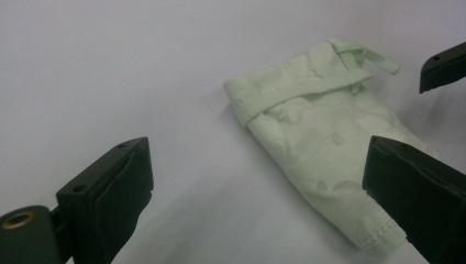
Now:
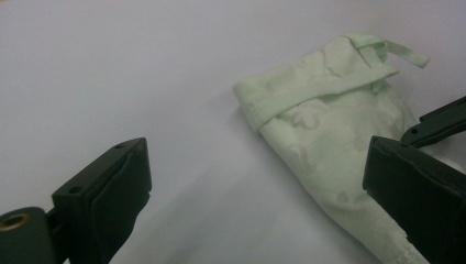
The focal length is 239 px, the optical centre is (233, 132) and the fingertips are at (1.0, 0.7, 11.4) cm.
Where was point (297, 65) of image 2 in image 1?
[283, 66]
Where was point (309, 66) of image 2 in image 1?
[294, 67]
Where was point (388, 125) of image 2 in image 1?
[365, 123]
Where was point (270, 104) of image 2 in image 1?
[258, 100]
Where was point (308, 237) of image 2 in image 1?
[292, 226]
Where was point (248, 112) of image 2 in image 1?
[238, 108]
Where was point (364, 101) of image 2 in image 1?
[344, 101]
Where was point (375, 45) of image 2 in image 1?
[354, 52]
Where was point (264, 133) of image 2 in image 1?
[251, 128]
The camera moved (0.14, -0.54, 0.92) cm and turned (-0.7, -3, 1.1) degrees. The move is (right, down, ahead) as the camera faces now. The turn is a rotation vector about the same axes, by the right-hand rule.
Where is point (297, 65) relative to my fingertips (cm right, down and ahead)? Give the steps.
In image 1: (283, 66)
Lens distortion: small
Without the rotation = (283, 66) rotated by (0.7, 3, -1.1) degrees = (295, 61)
Disparity in y = 61 − 65 = -4 px, too small to triangulate
Estimated depth ≈ 16.3 cm
Right of the camera = (x − centre x) × depth ÷ focal length = (297 − 233) × 16.3 ÷ 239 = 4.4 cm
Down from the camera = (y − centre y) × depth ÷ focal length = (65 − 132) × 16.3 ÷ 239 = -4.6 cm
Offset = (right, down, depth) − fingertips = (4.4, -4.6, 16.3) − (1.0, 0.7, 11.4) = (3.4, -5.3, 4.9) cm
Between the fingers? no
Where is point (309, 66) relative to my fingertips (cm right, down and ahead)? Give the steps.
In image 1: (294, 67)
Lens distortion: small
Without the rotation = (294, 67) rotated by (0.7, 3, -1.1) degrees = (306, 62)
Disparity in y = 62 − 66 = -4 px, too small to triangulate
Estimated depth ≈ 16.3 cm
Right of the camera = (x − centre x) × depth ÷ focal length = (309 − 233) × 16.3 ÷ 239 = 5.2 cm
Down from the camera = (y − centre y) × depth ÷ focal length = (66 − 132) × 16.3 ÷ 239 = -4.5 cm
Offset = (right, down, depth) − fingertips = (5.2, -4.5, 16.3) − (1.0, 0.7, 11.4) = (4.2, -5.2, 4.9) cm
Between the fingers? no
